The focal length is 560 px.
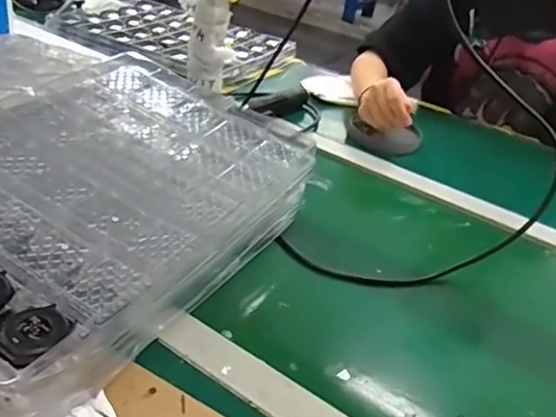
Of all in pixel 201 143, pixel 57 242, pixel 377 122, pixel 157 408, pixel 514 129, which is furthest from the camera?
pixel 514 129

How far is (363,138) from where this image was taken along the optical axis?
899 millimetres

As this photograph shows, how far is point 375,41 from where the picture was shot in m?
1.057

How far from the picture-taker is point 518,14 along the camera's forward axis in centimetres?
97.7

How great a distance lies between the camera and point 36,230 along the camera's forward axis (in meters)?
0.473

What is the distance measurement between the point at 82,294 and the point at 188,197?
0.526 feet

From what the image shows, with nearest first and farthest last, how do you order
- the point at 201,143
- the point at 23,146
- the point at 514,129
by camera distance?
1. the point at 23,146
2. the point at 201,143
3. the point at 514,129

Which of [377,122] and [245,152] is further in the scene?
[377,122]

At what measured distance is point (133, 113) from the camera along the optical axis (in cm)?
65.8

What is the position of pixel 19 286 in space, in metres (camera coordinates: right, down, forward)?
(-0.197, 0.059, 0.416)

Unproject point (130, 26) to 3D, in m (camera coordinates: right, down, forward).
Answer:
(-0.308, -0.379, 1.141)

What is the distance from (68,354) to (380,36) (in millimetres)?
865

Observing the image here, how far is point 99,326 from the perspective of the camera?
0.401m

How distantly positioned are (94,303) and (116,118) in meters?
0.289

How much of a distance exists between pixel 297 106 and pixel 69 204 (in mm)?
522

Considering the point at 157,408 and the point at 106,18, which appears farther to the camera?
the point at 106,18

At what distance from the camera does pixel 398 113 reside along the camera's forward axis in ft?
2.672

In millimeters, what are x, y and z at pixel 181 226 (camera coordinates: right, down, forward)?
(-89, 16, 513)

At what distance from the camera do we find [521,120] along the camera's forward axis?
1060mm

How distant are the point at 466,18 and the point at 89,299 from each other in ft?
2.748

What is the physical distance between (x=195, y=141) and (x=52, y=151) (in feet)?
0.509

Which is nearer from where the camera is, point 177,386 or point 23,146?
point 177,386

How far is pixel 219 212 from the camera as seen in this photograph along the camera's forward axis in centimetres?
54.4
